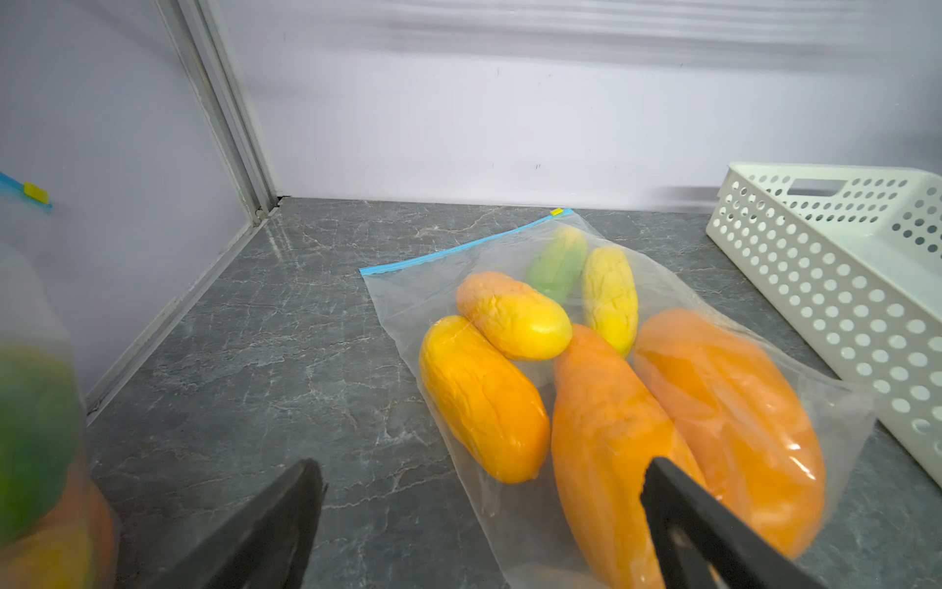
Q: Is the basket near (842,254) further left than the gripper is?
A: No.
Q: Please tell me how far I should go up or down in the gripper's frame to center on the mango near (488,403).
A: Move 2.3 inches down.
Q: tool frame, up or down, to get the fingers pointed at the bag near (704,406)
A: Move the gripper down.
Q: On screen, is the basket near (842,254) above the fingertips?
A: Yes.
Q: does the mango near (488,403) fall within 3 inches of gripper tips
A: No.
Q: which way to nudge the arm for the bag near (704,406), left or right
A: For the bag near (704,406), it's right.
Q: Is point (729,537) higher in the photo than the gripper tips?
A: No.
